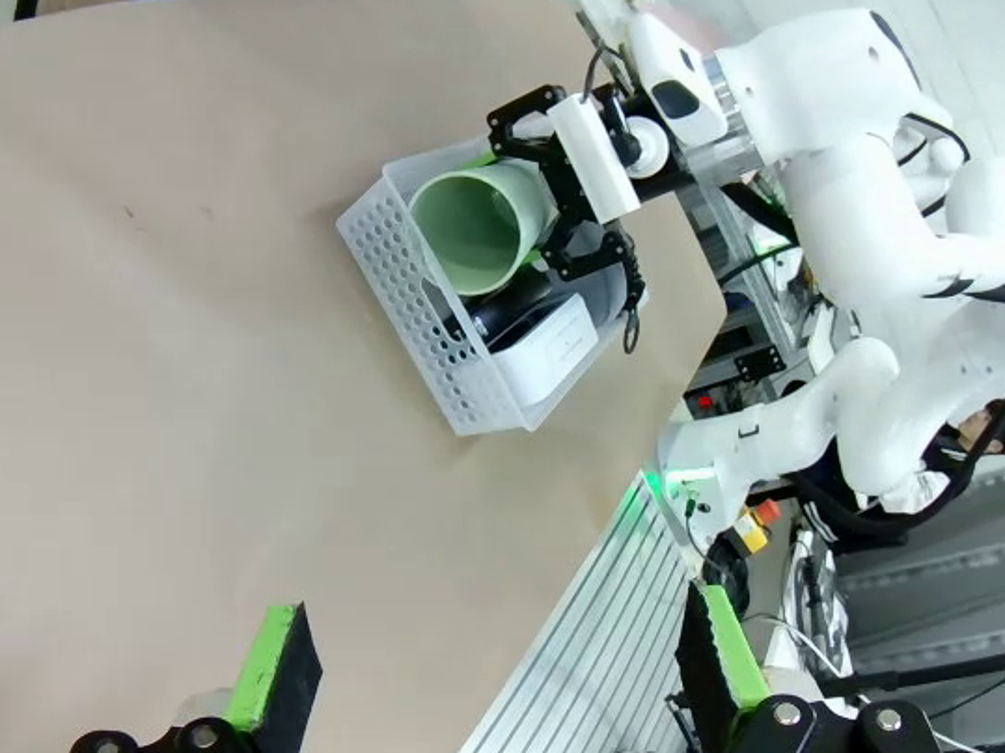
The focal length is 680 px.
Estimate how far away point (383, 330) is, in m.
0.504
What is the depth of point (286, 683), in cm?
11.3
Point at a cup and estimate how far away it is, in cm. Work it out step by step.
Pixel: (480, 219)
Edges: (462, 171), (517, 268)
Apparent span = √((517 - 462)² + (268 - 171)²) = 112 px
Real span ≈ 8.1 cm
Distance from the camera = focal length · real span / apparent span = 680 · 8.1 / 112 = 49.2 cm
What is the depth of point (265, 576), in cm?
38.8
